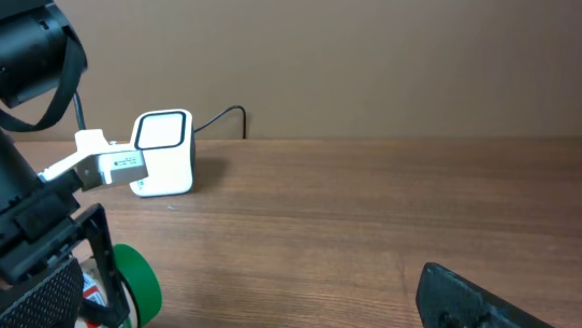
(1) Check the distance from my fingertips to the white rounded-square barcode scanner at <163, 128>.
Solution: 44.8 centimetres
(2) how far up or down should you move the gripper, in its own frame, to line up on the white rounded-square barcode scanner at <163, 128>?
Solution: down 11.4 centimetres
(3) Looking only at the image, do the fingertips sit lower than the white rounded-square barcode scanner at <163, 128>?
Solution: yes
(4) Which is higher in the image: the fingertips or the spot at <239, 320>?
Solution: the fingertips
